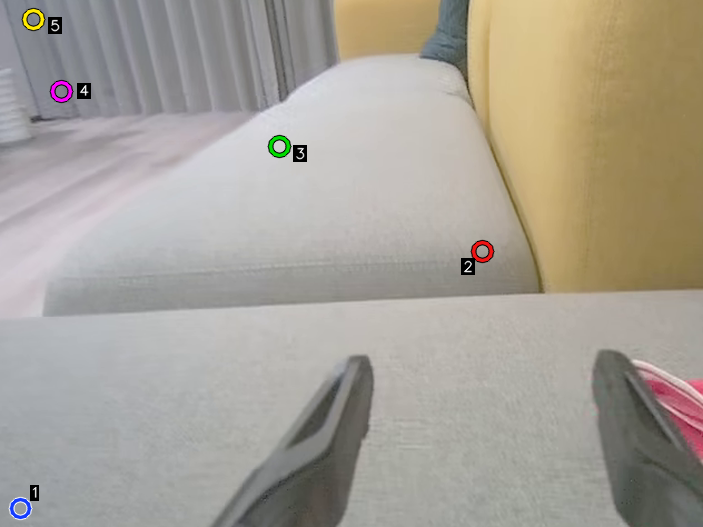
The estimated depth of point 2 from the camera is 0.61 m.
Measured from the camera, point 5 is 3.89 m away.
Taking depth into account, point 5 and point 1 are 4.31 m apart.
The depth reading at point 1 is 0.27 m.
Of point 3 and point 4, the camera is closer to point 3.
